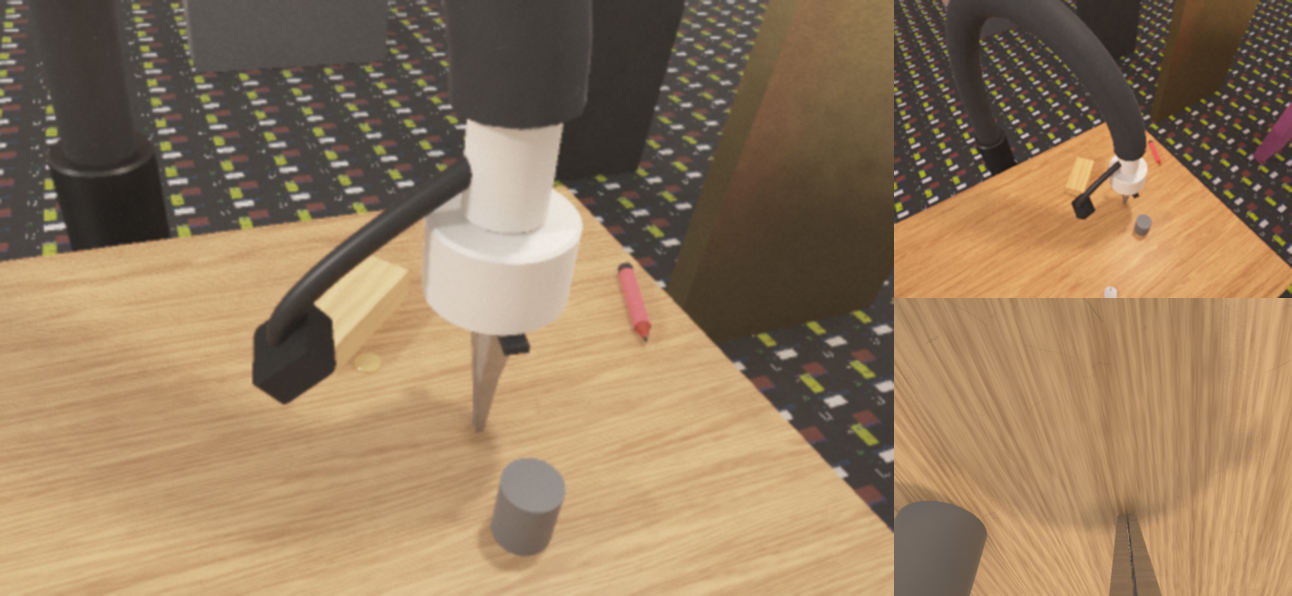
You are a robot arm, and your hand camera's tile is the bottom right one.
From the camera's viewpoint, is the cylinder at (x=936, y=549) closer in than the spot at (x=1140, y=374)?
No.

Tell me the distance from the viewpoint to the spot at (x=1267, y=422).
9.8cm.

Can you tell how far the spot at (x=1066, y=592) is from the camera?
16.8cm.

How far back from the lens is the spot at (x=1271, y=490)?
11.7cm.

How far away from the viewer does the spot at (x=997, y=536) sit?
13.7cm.

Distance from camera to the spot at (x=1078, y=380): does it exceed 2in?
Yes.

